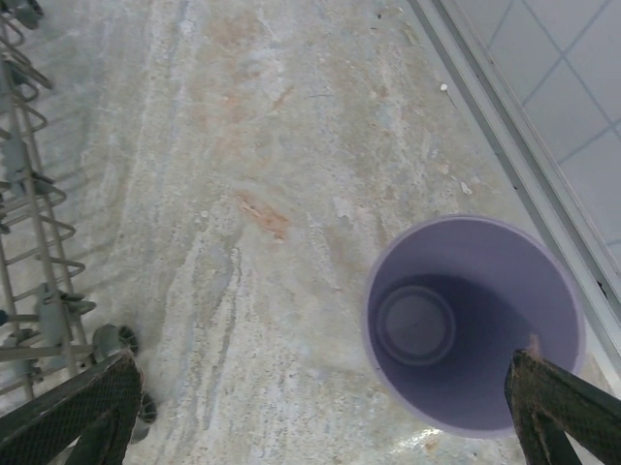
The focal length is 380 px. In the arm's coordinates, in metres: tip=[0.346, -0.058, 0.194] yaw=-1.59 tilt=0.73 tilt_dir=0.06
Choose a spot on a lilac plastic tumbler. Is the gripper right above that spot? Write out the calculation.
Lilac plastic tumbler: pixel (464, 290)
Where the gripper would land: (340, 349)
Error right in the image ≈ 0.081 m
Error up in the image ≈ 0.038 m
Image right, in the arm's axes = (cos(yaw), sin(yaw)) = (cos(-1.59), sin(-1.59)) = (-0.019, -1.000)
Image up, in the arm's axes = (-sin(yaw), cos(yaw)) = (1.000, -0.019)
Move = error right · image right + error up · image up = 0.081 · (-0.019, -1.000) + 0.038 · (1.000, -0.019) = (0.036, -0.082) m
New position = tip + move = (0.346, -0.058) + (0.036, -0.082) = (0.382, -0.140) m
Length of the move = √(0.036² + (-0.082)²) = 0.090 m
Lined up (within 0.02 m)? 0.090 ≥ 0.02, so no
